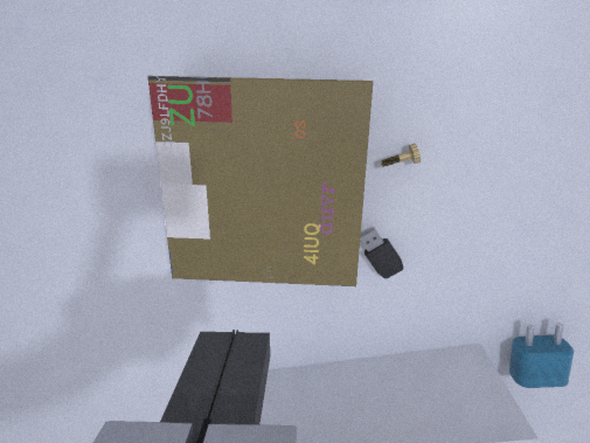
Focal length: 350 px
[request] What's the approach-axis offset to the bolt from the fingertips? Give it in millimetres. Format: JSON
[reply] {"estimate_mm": 107}
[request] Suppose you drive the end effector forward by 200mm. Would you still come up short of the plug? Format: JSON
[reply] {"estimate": false}
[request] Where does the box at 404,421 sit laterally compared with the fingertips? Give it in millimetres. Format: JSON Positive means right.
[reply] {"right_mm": 84}
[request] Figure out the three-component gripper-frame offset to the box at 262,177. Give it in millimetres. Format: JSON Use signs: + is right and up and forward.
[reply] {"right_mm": 1, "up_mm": 39, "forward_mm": 74}
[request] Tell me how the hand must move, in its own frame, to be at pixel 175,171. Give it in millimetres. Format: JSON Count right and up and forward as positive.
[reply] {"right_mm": -44, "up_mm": 42, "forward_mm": 75}
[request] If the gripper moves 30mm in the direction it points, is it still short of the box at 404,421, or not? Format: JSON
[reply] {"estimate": true}
